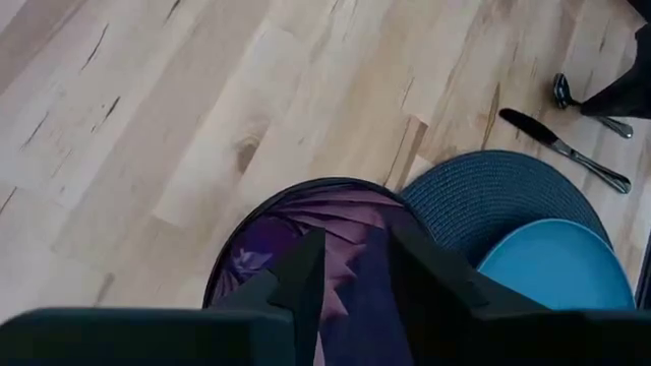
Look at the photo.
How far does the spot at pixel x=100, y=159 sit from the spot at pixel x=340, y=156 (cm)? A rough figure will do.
approximately 18 cm

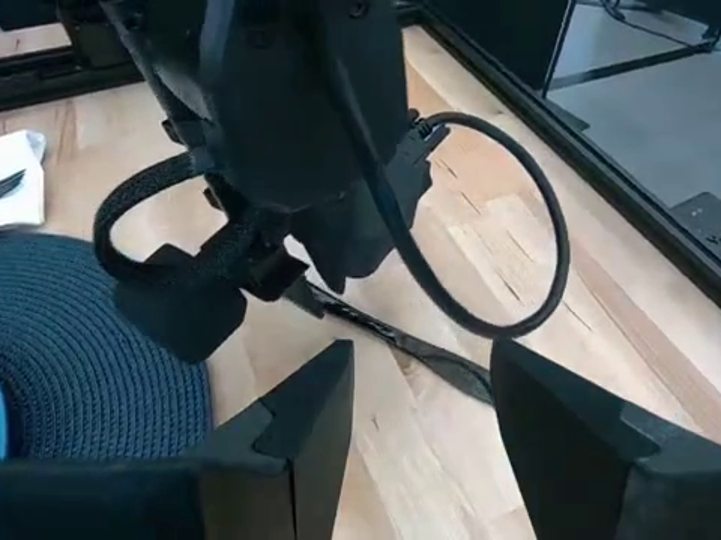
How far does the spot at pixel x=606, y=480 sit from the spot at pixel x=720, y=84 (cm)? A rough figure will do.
approximately 264 cm

